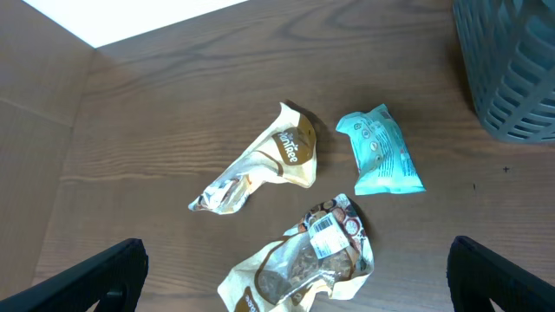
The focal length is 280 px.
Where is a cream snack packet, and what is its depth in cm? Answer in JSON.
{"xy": [276, 160], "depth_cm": 37.3}
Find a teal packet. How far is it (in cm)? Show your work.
Pixel: (388, 173)
Edges: (366, 114), (390, 193)
Size in the image = √((390 − 366)² + (193 − 114)²) = 83 px
True size ≈ 10.0 cm
Distance from the camera = focal length × true size / size in the image = 280 × 10.0 / 83 = 33.7 cm
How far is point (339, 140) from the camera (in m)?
0.401
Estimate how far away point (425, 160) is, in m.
0.352
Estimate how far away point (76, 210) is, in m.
0.566
